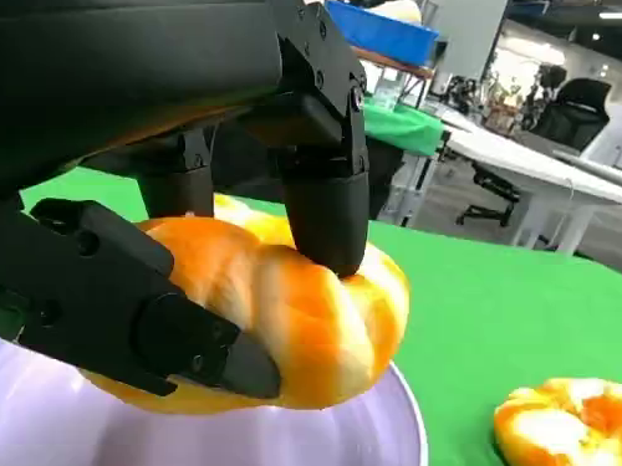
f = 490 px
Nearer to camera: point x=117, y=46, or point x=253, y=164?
Point x=117, y=46
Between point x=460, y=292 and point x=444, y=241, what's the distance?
Around 14.1 cm
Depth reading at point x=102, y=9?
Around 6.1 cm
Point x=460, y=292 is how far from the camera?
Around 42.9 cm
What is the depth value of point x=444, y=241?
Around 56.2 cm
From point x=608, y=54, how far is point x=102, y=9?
Around 651.7 cm
